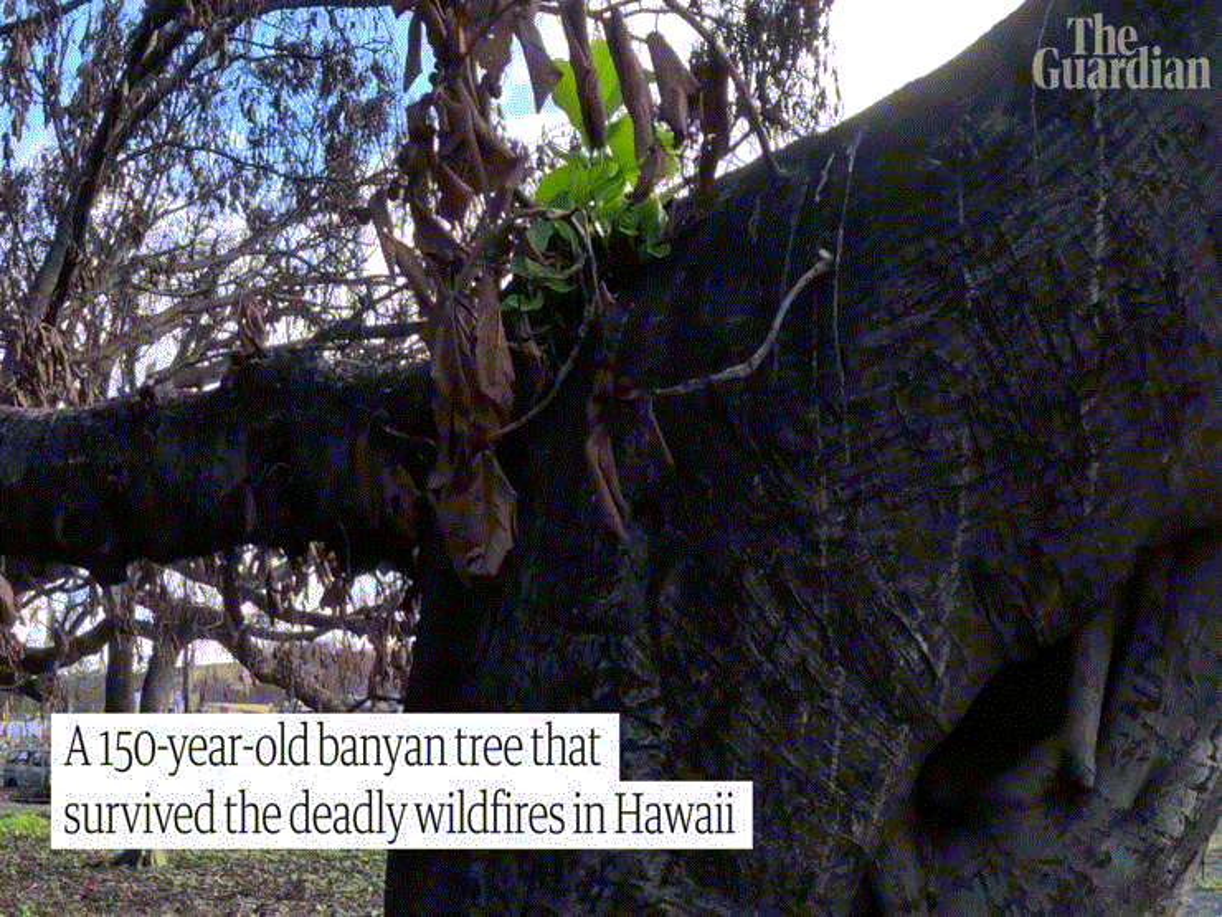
The z-distance from the camera to the twig at (575, 344) is 9 feet.
The camera sees the green leaf cluster at a depth of 9 feet.
